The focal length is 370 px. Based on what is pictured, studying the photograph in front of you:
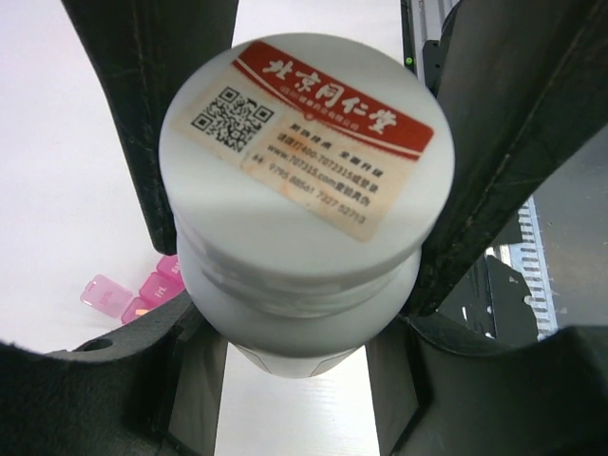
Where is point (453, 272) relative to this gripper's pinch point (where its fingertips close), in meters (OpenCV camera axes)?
(0.034, -0.009, -0.072)

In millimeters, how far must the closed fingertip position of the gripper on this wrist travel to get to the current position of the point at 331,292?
101

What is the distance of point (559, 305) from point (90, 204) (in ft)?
1.708

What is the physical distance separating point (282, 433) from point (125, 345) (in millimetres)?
311

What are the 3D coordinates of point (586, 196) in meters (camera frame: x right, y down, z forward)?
(0.338, -0.041, 0.443)

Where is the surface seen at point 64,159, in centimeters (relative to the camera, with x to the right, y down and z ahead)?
(-28.4, -8.4, 43.6)

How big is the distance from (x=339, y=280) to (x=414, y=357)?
0.043 metres

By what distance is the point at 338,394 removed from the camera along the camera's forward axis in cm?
35.1

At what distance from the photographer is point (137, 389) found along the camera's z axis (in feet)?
0.200

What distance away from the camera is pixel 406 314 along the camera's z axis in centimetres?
9.4

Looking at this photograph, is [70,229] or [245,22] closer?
[70,229]

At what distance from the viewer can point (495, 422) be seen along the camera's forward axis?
52mm

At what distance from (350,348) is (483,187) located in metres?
0.039

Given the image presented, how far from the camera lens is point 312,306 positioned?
0.180 ft

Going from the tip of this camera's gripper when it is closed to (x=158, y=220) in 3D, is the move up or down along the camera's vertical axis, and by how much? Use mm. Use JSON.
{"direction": "up", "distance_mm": 20}

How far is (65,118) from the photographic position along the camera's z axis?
1.503ft

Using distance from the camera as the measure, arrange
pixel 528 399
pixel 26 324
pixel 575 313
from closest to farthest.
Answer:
1. pixel 528 399
2. pixel 26 324
3. pixel 575 313

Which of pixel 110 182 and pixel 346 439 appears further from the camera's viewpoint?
pixel 110 182

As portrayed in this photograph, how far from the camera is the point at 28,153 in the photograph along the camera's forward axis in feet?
1.435

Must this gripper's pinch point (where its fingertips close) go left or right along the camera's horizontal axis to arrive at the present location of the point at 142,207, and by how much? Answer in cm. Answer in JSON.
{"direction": "left", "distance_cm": 3.0}

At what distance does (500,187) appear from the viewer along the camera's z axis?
61 millimetres

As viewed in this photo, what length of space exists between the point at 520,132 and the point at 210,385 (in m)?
0.100

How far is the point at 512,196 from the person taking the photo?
6.2 centimetres

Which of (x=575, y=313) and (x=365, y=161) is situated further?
(x=575, y=313)

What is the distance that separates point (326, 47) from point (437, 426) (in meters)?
0.069

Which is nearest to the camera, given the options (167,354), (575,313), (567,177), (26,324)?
(167,354)

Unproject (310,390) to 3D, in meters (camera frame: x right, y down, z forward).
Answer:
(0.005, 0.152, 0.351)
